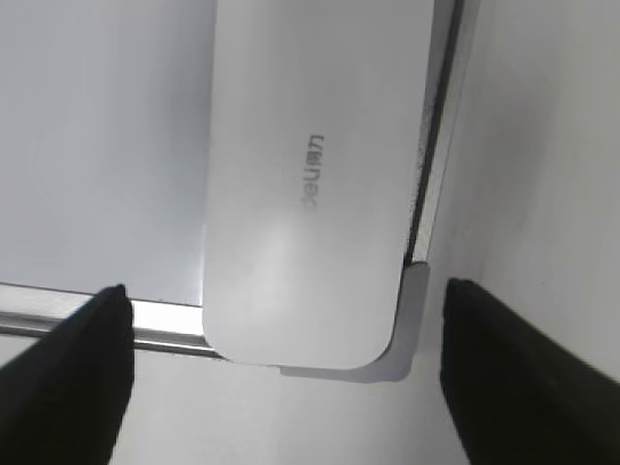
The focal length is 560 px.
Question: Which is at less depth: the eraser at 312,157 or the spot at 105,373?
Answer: the spot at 105,373

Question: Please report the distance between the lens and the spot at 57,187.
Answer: 7.9 in

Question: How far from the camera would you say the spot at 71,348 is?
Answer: 3.5 in

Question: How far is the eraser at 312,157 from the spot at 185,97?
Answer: 1.9 in

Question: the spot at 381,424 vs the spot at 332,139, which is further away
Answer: the spot at 381,424

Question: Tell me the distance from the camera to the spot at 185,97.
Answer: 7.6 in

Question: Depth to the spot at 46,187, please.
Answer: 7.9 in

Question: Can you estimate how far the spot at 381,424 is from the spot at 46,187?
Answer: 6.5 in

